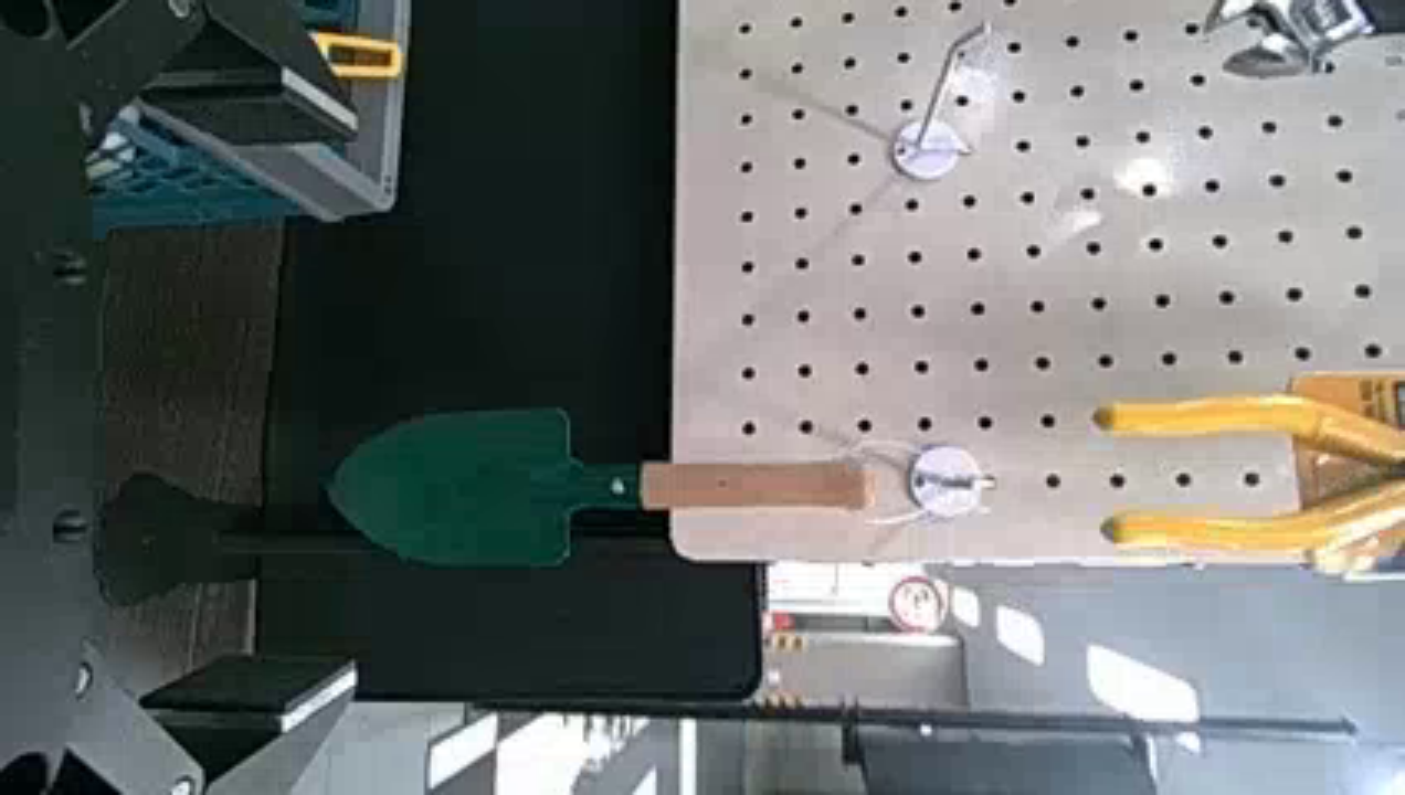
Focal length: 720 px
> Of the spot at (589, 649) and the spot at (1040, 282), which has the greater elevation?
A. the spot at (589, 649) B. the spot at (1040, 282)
B
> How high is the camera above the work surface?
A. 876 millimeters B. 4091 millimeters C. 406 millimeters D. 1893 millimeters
C
